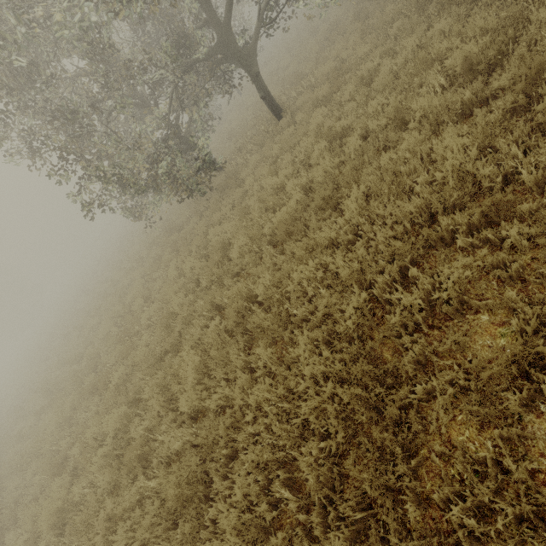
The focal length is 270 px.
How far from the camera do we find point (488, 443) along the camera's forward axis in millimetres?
2312

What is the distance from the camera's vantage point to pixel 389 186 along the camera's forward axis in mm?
4191

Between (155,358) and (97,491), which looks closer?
(97,491)

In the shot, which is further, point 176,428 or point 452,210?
point 176,428

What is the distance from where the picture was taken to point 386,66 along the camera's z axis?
21.7 feet

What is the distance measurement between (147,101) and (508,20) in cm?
1181

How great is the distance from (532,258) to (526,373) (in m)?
1.26

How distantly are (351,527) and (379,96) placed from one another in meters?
7.28

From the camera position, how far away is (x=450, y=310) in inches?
112

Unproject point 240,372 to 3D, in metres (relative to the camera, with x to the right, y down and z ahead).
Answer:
(-0.52, 1.57, 4.30)

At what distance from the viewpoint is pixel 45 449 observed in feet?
28.0

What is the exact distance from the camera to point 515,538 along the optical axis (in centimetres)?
177

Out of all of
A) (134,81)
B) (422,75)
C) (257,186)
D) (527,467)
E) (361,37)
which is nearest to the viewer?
(527,467)

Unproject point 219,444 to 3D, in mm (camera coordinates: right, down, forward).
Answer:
(-735, 2371, 3766)

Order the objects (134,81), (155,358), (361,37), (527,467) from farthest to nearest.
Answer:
(134,81)
(361,37)
(155,358)
(527,467)

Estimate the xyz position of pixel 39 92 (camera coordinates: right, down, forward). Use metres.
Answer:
(-6.65, -5.15, 7.79)

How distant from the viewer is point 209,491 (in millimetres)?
3855

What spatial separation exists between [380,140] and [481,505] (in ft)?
18.8

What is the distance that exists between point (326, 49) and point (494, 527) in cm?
1557

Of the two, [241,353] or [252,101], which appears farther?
[252,101]

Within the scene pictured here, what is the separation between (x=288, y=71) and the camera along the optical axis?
609 inches

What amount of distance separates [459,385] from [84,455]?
296 inches

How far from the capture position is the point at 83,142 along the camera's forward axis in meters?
10.5
